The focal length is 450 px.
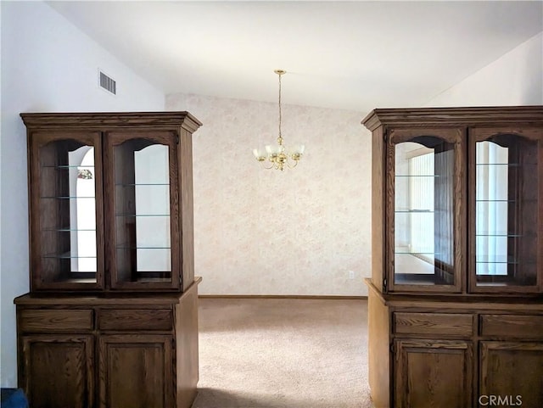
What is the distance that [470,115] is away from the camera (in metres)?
2.83

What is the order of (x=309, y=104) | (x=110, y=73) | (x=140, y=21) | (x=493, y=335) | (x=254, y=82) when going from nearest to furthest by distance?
1. (x=493, y=335)
2. (x=140, y=21)
3. (x=110, y=73)
4. (x=254, y=82)
5. (x=309, y=104)

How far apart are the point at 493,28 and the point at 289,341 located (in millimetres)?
3389

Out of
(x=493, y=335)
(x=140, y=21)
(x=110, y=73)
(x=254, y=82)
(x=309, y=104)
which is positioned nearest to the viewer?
(x=493, y=335)

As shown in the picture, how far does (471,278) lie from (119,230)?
2342mm

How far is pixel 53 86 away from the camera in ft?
11.3

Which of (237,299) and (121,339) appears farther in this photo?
(237,299)

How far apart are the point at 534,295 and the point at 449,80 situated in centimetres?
233

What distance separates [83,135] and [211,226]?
376 cm

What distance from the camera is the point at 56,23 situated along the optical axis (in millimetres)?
3496

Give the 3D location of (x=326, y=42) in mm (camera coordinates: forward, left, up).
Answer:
(3594, -438, 1290)

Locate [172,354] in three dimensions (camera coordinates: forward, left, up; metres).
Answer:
(2.88, 0.63, -0.97)

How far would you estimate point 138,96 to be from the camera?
5.41 metres

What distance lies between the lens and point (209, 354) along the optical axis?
4.36 m

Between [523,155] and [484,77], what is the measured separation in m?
1.23

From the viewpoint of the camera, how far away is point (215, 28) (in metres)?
3.57

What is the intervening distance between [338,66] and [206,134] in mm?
2857

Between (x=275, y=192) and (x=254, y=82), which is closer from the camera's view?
(x=254, y=82)

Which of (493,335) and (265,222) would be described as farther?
(265,222)

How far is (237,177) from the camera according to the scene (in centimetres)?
661

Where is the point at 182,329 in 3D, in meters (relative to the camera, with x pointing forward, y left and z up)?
(3.04, 0.60, -0.85)

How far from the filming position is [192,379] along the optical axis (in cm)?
332

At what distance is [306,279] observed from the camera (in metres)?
6.59
